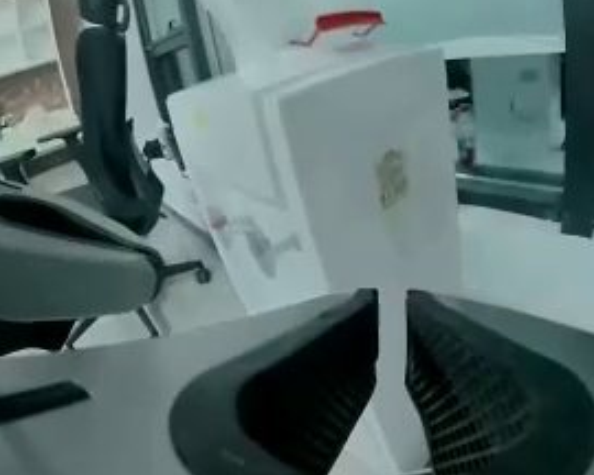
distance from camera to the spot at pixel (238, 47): 364 mm
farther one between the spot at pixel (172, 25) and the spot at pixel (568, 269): the spot at pixel (172, 25)
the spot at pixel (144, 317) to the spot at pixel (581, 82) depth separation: 873 mm
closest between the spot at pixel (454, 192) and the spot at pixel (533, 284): the spot at pixel (454, 192)
